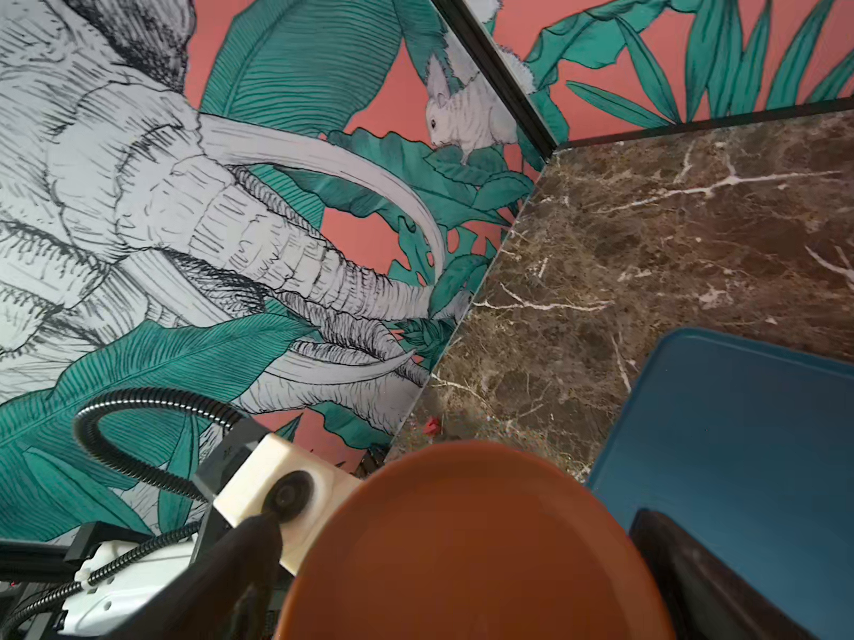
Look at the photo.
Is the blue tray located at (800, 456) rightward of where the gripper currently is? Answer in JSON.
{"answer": true}
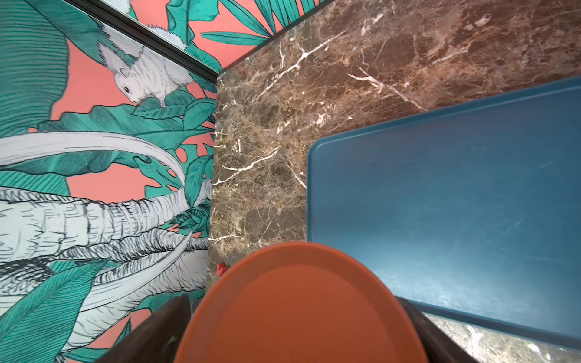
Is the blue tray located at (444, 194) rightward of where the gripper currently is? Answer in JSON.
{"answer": true}
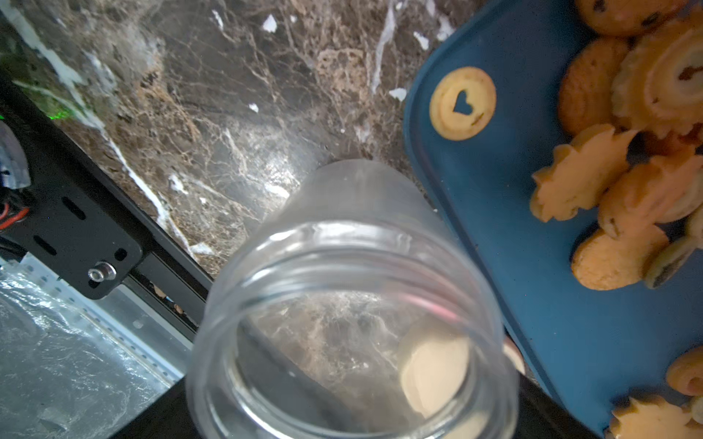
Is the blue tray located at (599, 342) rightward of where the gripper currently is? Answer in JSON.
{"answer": true}
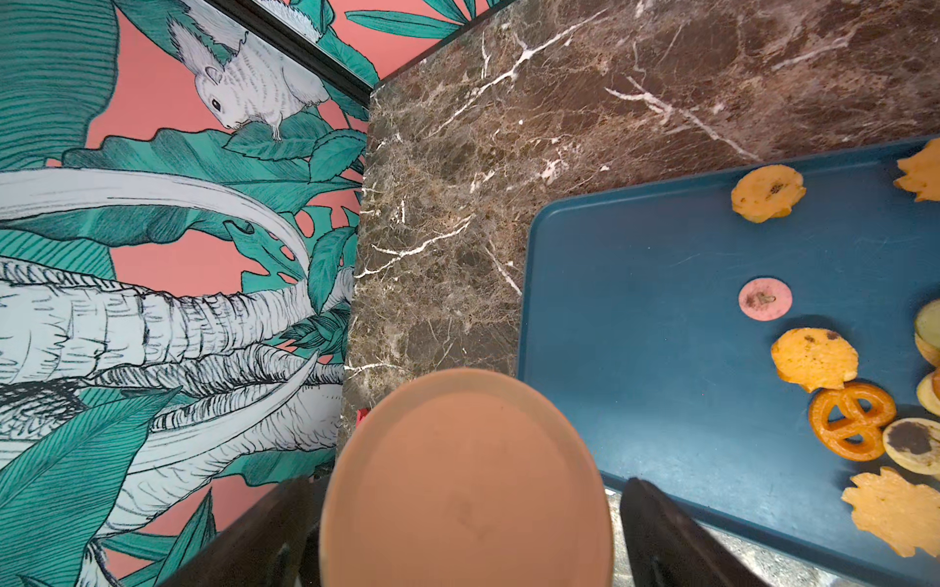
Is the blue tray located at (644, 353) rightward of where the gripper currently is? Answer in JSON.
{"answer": true}
